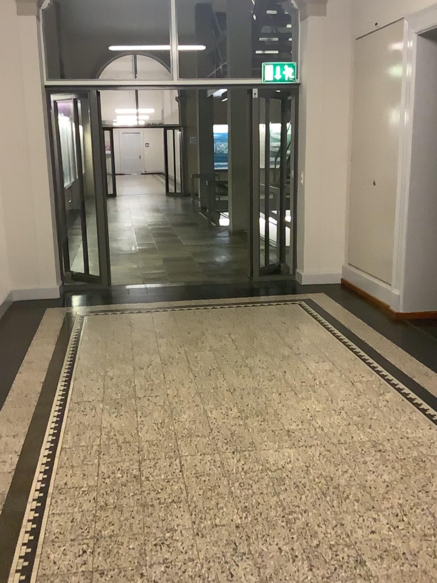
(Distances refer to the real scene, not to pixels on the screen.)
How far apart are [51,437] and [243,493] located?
3.78ft

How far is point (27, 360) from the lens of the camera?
14.9 feet

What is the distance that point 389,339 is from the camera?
5.00 meters

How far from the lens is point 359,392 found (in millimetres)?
3935

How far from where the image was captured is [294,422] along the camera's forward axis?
11.6 feet

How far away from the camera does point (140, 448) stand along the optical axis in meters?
3.23

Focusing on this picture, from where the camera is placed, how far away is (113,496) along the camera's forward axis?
281 centimetres

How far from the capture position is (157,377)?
4.20m

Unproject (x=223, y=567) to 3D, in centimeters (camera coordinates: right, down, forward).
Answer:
(2, 102, 234)

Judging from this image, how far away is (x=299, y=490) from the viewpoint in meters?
2.84

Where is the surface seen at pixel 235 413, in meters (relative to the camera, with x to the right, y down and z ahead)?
(0.10, 0.70, 3.65)

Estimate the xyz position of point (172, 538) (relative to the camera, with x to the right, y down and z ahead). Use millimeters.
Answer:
(-181, 976, 2513)

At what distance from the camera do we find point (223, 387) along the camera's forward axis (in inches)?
160
